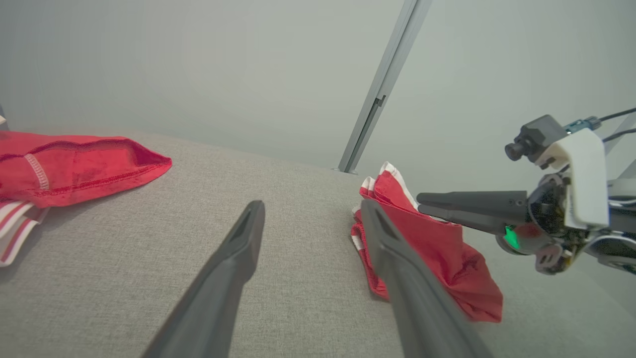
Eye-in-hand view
**Question:** Locate any garment with one point. Format: JSON
**Answer:** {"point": [441, 254]}

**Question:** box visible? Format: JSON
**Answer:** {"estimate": false}

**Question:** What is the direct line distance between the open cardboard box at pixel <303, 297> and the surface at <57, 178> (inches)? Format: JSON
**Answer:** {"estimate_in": null}

